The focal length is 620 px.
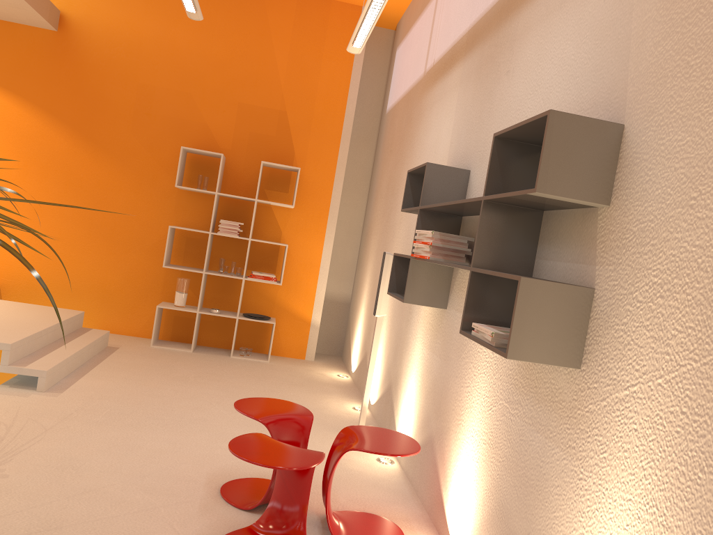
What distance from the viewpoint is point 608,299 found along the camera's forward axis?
1.89 m

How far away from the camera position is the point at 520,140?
7.78ft

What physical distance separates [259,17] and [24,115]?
2.57 metres

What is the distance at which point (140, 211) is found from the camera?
641 cm

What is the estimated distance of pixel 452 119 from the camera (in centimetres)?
400

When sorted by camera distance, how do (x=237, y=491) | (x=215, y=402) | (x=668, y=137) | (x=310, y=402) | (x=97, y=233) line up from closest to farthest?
(x=668, y=137) → (x=237, y=491) → (x=215, y=402) → (x=310, y=402) → (x=97, y=233)

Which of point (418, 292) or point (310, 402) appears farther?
point (310, 402)

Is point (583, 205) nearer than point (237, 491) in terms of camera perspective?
Yes

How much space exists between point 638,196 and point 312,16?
5467 mm

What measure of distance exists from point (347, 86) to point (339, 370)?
3022 millimetres

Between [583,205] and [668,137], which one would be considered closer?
[668,137]

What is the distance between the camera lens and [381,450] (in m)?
2.75

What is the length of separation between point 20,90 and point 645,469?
6564mm

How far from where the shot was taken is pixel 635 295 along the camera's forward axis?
1.75m

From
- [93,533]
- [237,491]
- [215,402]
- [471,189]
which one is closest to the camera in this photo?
[93,533]

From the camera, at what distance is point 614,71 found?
2.06 metres

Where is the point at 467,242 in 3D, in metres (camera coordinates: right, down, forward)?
(0.59, -0.14, 3.30)

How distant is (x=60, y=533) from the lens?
247cm

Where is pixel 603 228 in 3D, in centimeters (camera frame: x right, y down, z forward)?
(79, -13, 198)

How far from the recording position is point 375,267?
232 inches

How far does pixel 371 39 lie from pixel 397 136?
6.26 ft

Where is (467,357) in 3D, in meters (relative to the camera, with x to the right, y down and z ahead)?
(0.54, 0.44, 3.02)

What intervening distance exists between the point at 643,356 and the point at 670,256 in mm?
280
